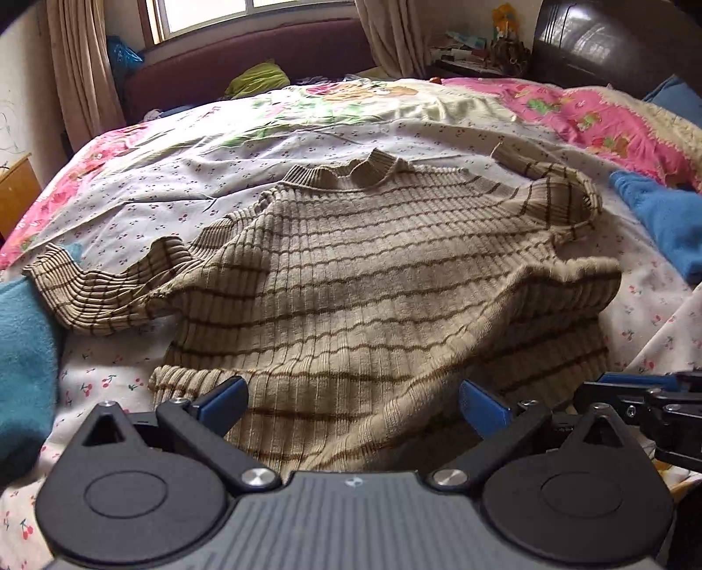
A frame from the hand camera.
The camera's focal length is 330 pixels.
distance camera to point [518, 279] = 18.1 cm
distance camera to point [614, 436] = 6.5 cm
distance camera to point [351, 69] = 167.8 cm
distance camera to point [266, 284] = 28.3 cm
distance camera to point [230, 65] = 152.5 cm
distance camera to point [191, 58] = 143.4 cm
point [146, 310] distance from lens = 23.4 cm
